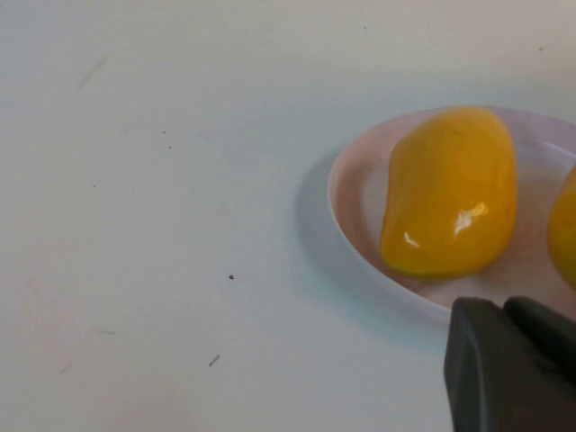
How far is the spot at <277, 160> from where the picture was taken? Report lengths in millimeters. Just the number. 359
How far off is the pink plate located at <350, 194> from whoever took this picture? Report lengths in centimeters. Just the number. 32.3
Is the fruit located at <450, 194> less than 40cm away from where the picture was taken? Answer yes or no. yes
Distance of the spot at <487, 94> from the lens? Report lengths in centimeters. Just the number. 41.5
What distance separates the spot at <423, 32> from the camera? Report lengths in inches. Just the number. 19.4
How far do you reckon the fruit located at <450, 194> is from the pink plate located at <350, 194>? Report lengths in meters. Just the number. 0.084
